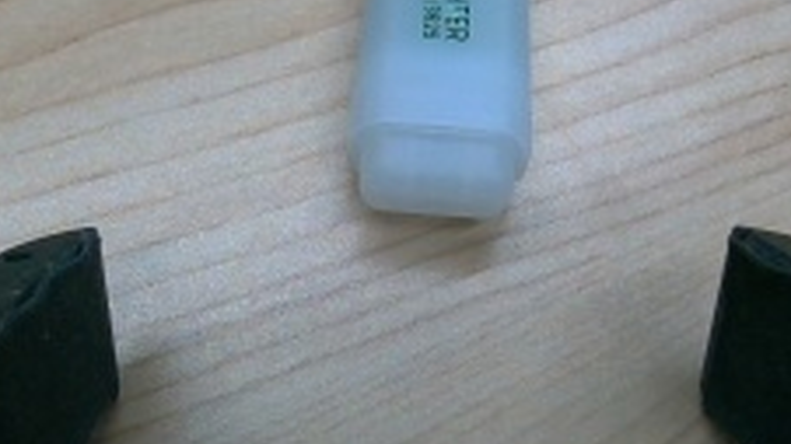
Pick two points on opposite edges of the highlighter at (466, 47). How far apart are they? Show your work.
Actual size ≈ 2.4 cm
Edges: (362, 47), (526, 47)
Size in the image = 526 − 362 = 164 px
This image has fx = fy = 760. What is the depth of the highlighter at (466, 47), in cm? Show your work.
Distance from the camera = focal length × actual size ÷ size in the image = 760 × 2.4 ÷ 164 = 11.1 cm
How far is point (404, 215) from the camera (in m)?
0.114
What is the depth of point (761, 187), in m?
0.117
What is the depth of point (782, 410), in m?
0.081
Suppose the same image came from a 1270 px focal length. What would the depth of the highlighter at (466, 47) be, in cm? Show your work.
Distance from the camera = focal length × actual size ÷ size in the image = 1270 × 2.4 ÷ 164 = 18.6 cm
